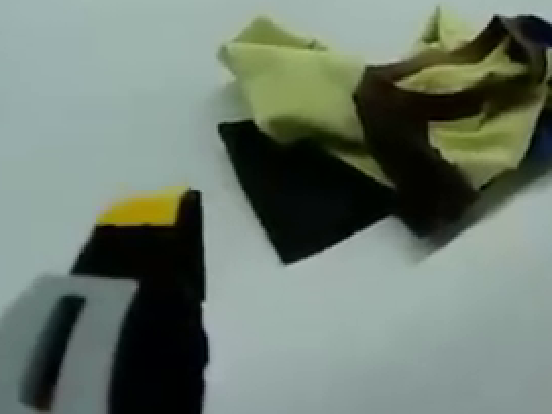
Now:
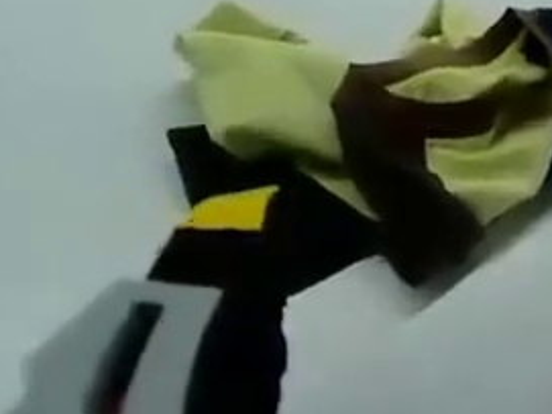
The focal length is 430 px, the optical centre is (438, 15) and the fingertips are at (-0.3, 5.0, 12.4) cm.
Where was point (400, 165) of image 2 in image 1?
[408, 142]
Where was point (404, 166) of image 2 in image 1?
[411, 143]
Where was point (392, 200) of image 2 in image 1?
[402, 171]
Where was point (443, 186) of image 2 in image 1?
[442, 158]
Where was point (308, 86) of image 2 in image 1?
[333, 84]
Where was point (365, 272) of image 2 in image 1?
[382, 229]
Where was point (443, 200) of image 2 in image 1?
[442, 169]
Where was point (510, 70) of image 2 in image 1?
[495, 67]
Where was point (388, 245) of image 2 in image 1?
[400, 207]
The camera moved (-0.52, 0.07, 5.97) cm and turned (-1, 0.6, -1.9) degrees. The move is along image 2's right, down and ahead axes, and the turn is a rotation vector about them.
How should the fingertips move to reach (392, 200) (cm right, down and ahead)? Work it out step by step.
In image 1: (402, 171)
Lens distortion: too large to triangulate
Depth ≈ 18.4 cm
Right of the camera ≈ -2.1 cm
Down from the camera ≈ 8.5 cm
Offset = (right, down, depth) - fingertips = (-2.1, 8.5, 18.4) - (-0.3, 5.0, 12.4) = (-1.8, 3.5, 6.0) cm
Between the fingers? no
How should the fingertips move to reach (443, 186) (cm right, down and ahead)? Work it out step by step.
In image 1: (442, 158)
Lens distortion: too large to triangulate
Depth ≈ 18.9 cm
Right of the camera ≈ 0.2 cm
Down from the camera ≈ 8.0 cm
Offset = (right, down, depth) - fingertips = (0.2, 8.0, 18.9) - (-0.3, 5.0, 12.4) = (0.5, 3.0, 6.5) cm
Between the fingers? no
